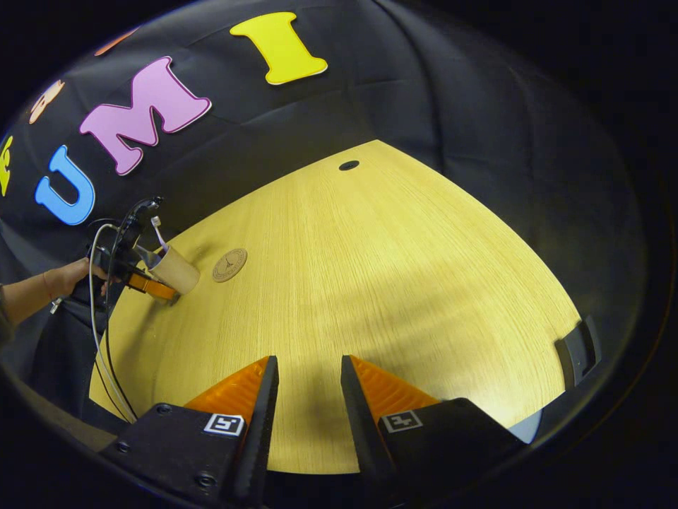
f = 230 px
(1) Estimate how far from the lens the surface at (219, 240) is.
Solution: Looks like 51 cm.
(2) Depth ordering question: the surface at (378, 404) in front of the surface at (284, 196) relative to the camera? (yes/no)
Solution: yes
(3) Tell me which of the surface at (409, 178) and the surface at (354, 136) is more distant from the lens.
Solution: The surface at (354, 136) is more distant.
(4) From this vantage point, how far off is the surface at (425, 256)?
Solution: 26 cm, roughly.
